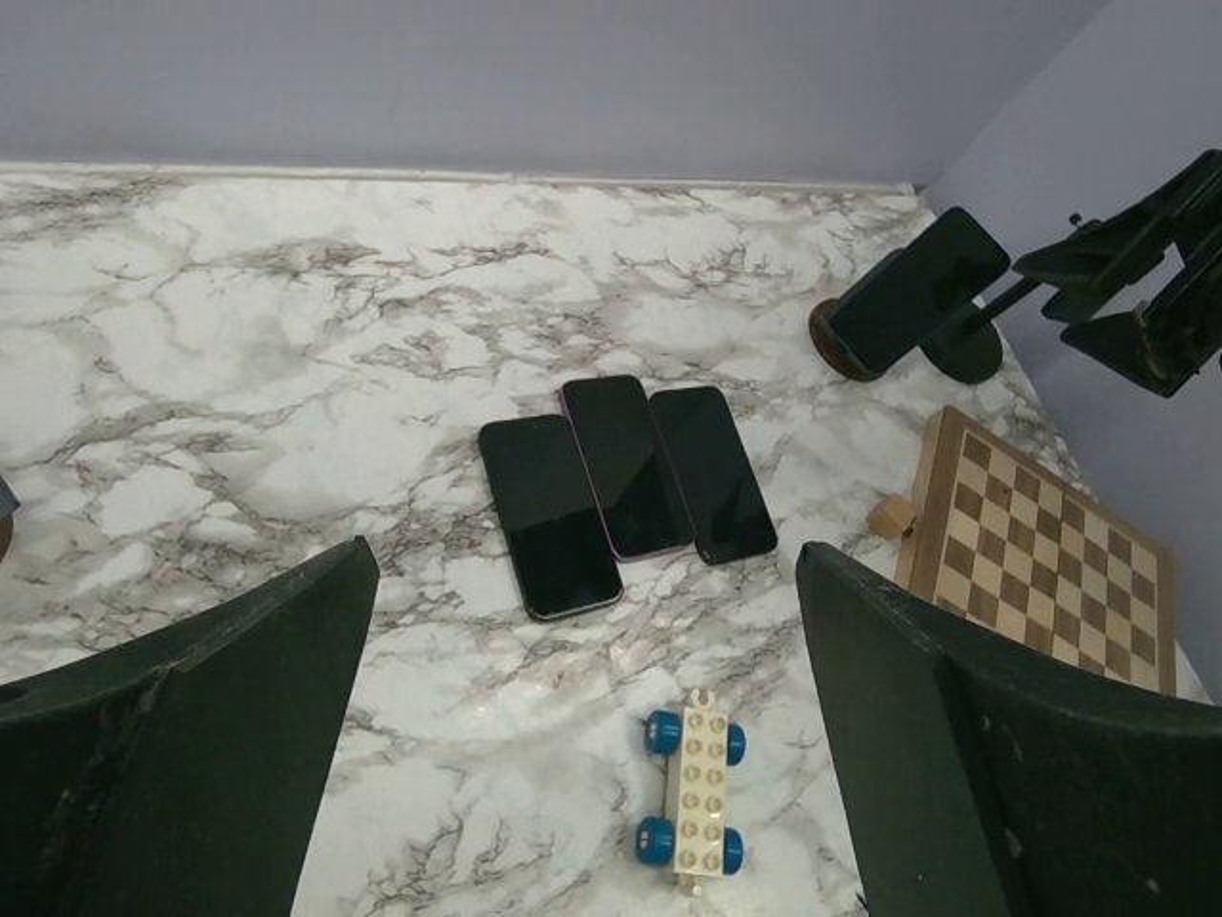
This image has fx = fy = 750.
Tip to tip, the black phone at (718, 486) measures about 144 millimetres.
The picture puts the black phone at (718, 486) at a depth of 587 millimetres.
